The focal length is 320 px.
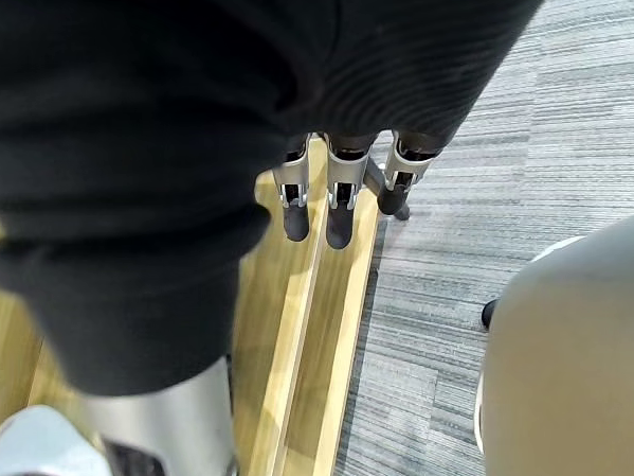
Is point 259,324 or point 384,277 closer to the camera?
point 259,324

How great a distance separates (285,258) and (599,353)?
30.7 centimetres

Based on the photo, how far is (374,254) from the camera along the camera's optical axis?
616mm

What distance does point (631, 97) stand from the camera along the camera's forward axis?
1.543ft

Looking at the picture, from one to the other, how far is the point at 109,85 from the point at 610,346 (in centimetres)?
12.4

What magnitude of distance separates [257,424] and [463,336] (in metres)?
0.346

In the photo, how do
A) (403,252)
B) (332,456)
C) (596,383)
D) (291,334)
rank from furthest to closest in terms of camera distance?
1. (403,252)
2. (332,456)
3. (291,334)
4. (596,383)

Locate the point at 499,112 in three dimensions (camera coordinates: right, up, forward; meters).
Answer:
(0.307, 0.210, 0.554)

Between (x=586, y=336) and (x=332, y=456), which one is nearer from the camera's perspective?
(x=586, y=336)

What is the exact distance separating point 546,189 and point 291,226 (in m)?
0.497

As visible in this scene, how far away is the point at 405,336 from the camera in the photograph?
551 millimetres

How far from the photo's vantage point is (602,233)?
107mm

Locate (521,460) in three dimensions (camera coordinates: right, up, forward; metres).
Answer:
(0.062, -0.068, 0.093)

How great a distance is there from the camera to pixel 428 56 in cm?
5.6

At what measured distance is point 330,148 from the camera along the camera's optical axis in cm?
12.6

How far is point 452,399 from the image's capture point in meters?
0.493

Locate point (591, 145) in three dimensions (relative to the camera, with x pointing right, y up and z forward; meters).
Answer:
(0.406, 0.136, 0.480)

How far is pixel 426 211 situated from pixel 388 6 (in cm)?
56.8

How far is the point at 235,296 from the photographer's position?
59 millimetres

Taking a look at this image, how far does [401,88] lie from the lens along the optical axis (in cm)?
6.3

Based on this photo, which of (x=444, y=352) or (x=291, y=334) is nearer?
(x=291, y=334)

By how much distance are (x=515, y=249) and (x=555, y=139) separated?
181 mm

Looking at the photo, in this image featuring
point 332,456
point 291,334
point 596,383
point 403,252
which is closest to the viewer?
point 596,383
